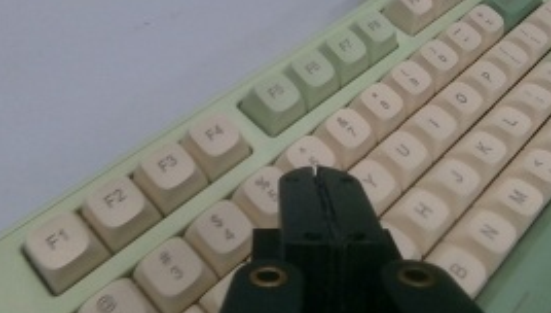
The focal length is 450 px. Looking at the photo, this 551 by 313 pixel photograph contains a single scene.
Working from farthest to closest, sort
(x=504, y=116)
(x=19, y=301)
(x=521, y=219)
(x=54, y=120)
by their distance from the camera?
(x=54, y=120) > (x=504, y=116) > (x=521, y=219) > (x=19, y=301)

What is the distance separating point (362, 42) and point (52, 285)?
5.50 inches

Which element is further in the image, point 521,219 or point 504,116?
point 504,116

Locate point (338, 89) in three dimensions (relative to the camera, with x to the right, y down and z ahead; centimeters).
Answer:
(2.4, -2.6, 17.7)

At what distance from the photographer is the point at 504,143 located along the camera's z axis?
0.16m

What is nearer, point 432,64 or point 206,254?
point 206,254

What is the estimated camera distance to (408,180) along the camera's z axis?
152 mm

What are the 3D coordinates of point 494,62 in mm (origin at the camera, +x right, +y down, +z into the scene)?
(92, -39, 190)

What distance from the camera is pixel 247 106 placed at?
6.43 inches

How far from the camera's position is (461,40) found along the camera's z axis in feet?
0.62

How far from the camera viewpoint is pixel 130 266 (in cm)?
12.7

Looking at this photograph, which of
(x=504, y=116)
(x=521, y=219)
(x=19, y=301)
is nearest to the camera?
(x=19, y=301)

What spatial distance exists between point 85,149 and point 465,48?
6.49 inches

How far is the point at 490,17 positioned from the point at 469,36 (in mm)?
19

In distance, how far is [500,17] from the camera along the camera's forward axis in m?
0.20

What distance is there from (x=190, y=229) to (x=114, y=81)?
11.4 centimetres

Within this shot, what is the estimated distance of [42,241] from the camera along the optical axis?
0.12 metres

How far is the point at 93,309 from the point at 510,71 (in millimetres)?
179

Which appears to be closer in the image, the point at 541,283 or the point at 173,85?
the point at 541,283

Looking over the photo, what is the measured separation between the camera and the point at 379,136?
6.40 inches

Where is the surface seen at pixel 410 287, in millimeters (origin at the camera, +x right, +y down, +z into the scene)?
(20, 19, 64)

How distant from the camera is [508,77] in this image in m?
0.19

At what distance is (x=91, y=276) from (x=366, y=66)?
12.8 cm
